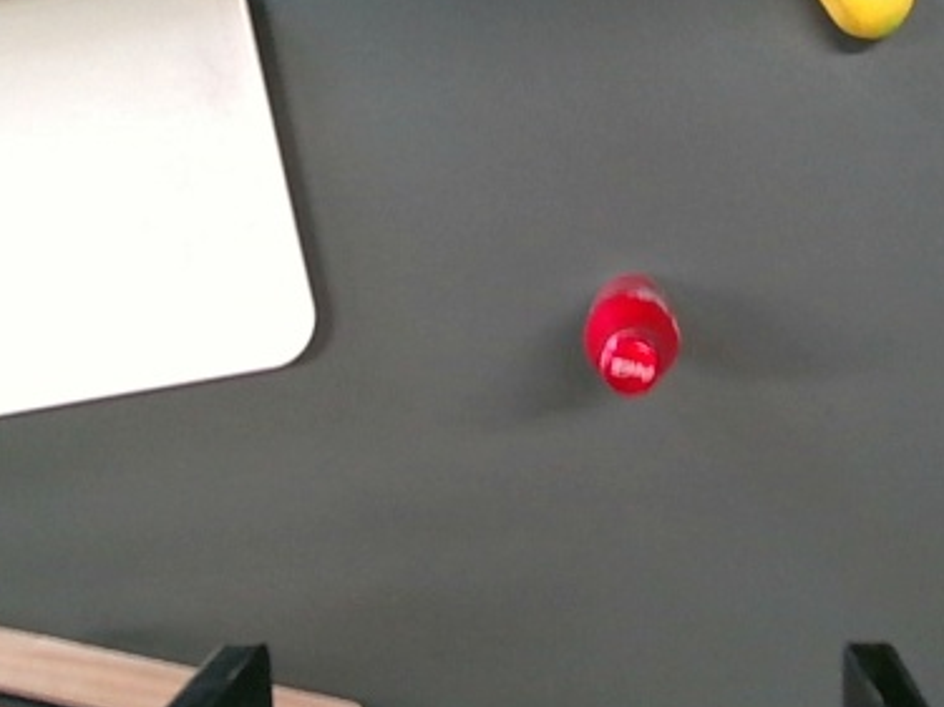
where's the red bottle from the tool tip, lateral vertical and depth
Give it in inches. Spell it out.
right: one inch, then up: zero inches, then forward: twelve inches
